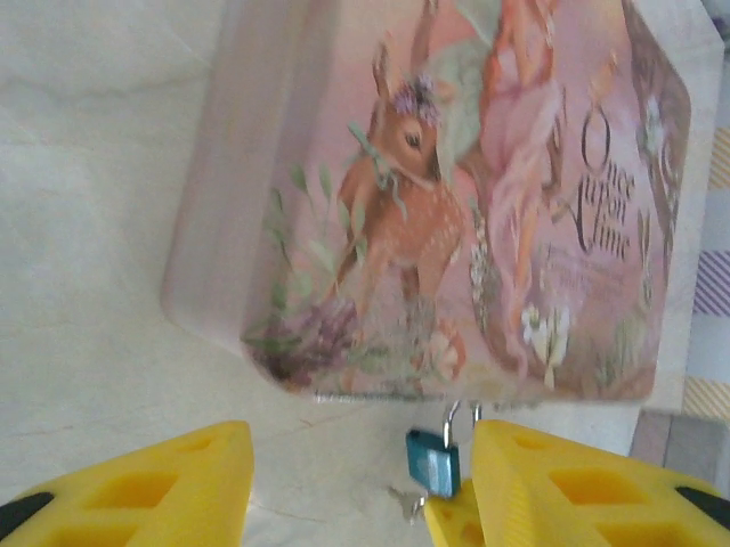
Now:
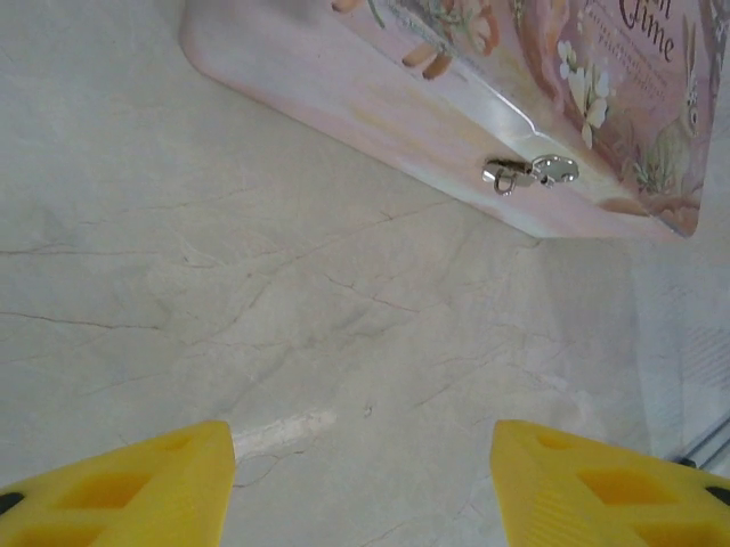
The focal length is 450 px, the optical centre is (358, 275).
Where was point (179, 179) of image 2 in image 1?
[67, 400]
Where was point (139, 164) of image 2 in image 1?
[21, 387]
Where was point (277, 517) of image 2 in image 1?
out of view
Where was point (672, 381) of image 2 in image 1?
out of view
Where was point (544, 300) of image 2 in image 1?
hidden
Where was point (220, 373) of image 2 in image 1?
out of view
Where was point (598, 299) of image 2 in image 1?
hidden
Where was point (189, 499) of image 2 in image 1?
on the gripper
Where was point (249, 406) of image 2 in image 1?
out of view
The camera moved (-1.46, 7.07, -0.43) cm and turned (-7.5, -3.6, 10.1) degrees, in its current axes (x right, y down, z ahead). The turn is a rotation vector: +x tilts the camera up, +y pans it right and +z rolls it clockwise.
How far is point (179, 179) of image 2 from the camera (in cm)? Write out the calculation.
Same point in image 1: (67, 400)
Lens distortion: small
With the camera's turn undone = (67, 400) rotated by (7.5, 3.6, -10.1) degrees = (133, 378)
Disparity in y = 378 - 179 = 199 px
Pixels from centre = 378 - 275 = 103 px
Depth = (focal length · move down - pixels from centre · move ahead) / disparity = (450 · 7.07 - 103 · (-0.43)) / 199 = (3181.5 - (-44.29)) / 199 = 3225.79 / 199 = 16.2 cm
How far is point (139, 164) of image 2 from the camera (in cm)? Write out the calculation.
Same point in image 1: (21, 387)
Lens distortion: small
With the camera's turn undone = (21, 387) rotated by (7.5, 3.6, -10.1) degrees = (90, 373)
Disparity in y = 373 - 164 = 209 px
Pixels from centre = 373 - 275 = 98 px
Depth = (focal length · move down - pixels from centre · move ahead) / disparity = (450 · 7.07 - 98 · (-0.43)) / 209 = (3181.5 - (-42.14)) / 209 = 3223.64 / 209 = 15.4 cm
